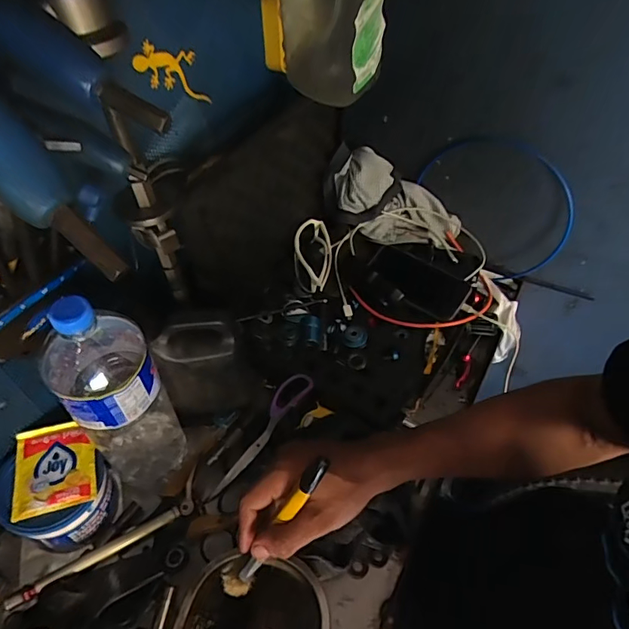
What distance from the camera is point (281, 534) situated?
1.257ft

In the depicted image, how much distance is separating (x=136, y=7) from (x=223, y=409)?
0.462 metres

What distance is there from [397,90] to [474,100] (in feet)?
0.433

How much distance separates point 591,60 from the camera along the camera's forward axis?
0.567m

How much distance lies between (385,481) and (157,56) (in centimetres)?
47.7

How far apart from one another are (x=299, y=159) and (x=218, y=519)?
1.607 feet

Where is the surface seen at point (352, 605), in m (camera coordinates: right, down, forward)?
(0.042, 0.317, 0.497)

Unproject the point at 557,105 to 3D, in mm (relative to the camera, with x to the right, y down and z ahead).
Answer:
(336, -288, 628)

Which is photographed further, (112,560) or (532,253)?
(532,253)

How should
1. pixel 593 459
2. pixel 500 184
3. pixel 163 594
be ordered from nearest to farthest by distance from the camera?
pixel 593 459 → pixel 163 594 → pixel 500 184

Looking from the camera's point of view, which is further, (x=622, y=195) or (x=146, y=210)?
(x=622, y=195)

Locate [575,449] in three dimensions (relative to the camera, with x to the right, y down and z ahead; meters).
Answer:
(0.248, 0.129, 0.433)

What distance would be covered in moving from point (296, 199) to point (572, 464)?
0.496 meters

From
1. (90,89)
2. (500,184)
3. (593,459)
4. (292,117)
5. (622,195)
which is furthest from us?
(500,184)

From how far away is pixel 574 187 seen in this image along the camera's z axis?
0.639 meters

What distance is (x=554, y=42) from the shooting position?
519 millimetres

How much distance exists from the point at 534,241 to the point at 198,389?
57.3 cm

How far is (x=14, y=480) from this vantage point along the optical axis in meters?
0.475

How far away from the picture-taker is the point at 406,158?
839 mm

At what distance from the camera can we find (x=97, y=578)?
490 mm

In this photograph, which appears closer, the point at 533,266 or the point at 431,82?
the point at 431,82

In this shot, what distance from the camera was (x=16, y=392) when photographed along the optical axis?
47.6 centimetres

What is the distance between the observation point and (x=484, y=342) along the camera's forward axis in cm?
70.6
